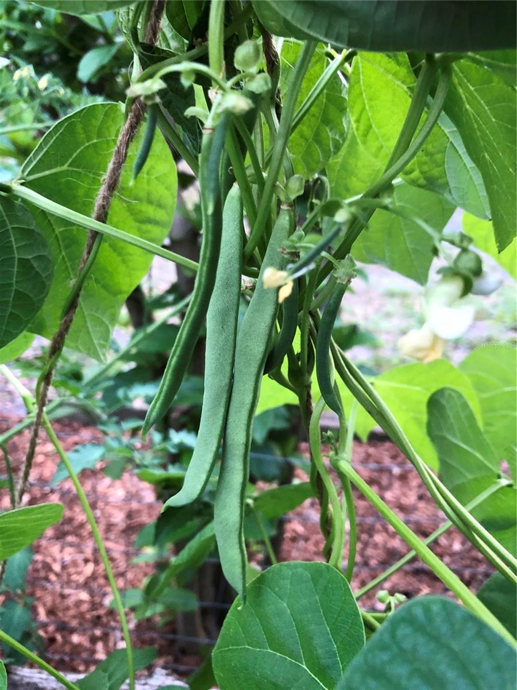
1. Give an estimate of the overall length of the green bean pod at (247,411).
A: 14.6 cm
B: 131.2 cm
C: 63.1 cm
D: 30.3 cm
A: 14.6 cm
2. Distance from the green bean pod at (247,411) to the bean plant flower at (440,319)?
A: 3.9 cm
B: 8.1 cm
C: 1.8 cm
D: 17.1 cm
B: 8.1 cm
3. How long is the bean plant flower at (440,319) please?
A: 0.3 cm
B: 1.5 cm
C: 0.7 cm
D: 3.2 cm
D: 3.2 cm
